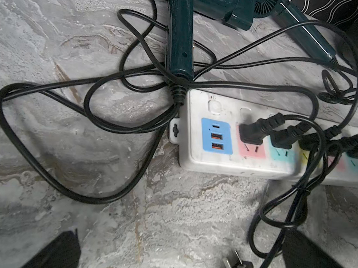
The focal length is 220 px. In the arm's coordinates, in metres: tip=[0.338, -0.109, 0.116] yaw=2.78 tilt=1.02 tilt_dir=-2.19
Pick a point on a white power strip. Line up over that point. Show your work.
White power strip: at (212, 163)
Where the gripper would land: (133, 246)
Offset right in the image ≈ 0.061 m
Offset up in the image ≈ 0.065 m
Image right, in the arm's axes = (cos(yaw), sin(yaw)) = (cos(2.78), sin(2.78)) = (-0.935, 0.354)
Image up, in the arm's axes = (-sin(yaw), cos(yaw)) = (-0.354, -0.935)
Move = offset right × image right + offset up × image up = 0.061 × (-0.935, 0.354) + 0.065 × (-0.354, -0.935) = (-0.080, -0.039) m
Goal = tip + move = (0.338, -0.109) + (-0.080, -0.039) = (0.258, -0.148) m
Distance to move = √((-0.080)² + (-0.039)²) = 0.089 m
Lined up already (within 0.02 m)? 0.089 ≥ 0.02, so no
